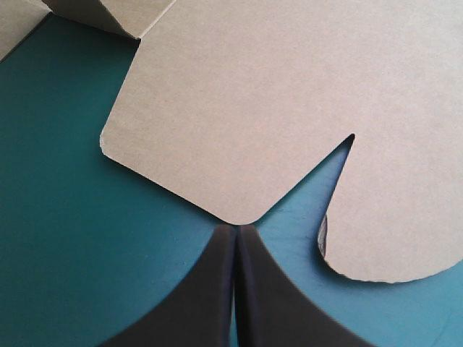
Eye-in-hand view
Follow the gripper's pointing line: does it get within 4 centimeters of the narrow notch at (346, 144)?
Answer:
No.
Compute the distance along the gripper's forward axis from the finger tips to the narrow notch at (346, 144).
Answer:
13.3 centimeters.
